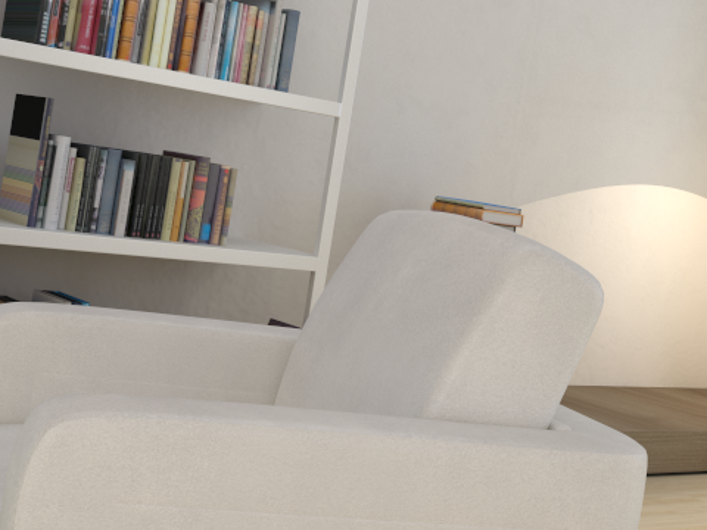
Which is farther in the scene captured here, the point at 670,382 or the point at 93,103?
the point at 670,382

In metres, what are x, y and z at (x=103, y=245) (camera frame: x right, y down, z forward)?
(-0.66, -0.05, 3.42)

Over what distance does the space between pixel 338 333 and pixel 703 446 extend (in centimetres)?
294

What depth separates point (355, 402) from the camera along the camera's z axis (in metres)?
2.10

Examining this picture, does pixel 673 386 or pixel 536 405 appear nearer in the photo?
pixel 536 405

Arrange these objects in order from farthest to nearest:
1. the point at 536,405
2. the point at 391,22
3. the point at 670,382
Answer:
1. the point at 670,382
2. the point at 391,22
3. the point at 536,405

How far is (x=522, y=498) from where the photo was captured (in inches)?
71.2

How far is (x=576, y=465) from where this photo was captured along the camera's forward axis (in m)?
1.84

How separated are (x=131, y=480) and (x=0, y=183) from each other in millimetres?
2259

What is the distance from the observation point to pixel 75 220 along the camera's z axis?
3424 millimetres

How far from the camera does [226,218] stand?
12.3 feet

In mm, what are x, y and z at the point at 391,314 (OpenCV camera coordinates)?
(60, 79, 2133)

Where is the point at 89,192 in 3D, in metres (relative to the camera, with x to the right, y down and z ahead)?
(-0.70, -0.19, 3.44)

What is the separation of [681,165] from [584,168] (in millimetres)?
636

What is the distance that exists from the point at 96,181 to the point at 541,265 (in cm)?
181

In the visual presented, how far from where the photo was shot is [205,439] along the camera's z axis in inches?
64.6

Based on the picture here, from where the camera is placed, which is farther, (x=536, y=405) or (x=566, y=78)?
(x=566, y=78)

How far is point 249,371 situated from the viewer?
8.11 ft

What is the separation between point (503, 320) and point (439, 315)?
117mm

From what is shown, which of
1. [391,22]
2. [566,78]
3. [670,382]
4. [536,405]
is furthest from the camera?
[670,382]

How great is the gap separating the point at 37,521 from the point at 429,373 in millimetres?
626

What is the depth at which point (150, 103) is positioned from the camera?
3964mm

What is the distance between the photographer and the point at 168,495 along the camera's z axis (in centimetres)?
163
